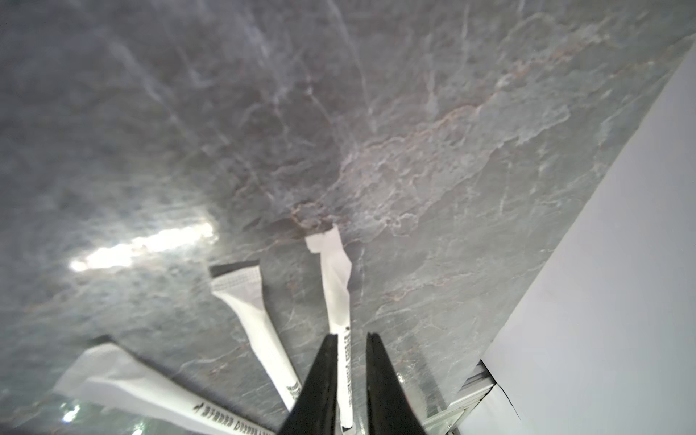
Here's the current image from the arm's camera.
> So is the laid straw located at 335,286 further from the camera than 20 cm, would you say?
no
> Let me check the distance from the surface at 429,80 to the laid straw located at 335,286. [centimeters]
6.9
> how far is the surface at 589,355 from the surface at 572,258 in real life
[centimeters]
8.9
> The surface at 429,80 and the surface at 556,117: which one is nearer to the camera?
surface at 429,80
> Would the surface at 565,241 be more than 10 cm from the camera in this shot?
yes
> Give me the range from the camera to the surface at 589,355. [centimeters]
21.8
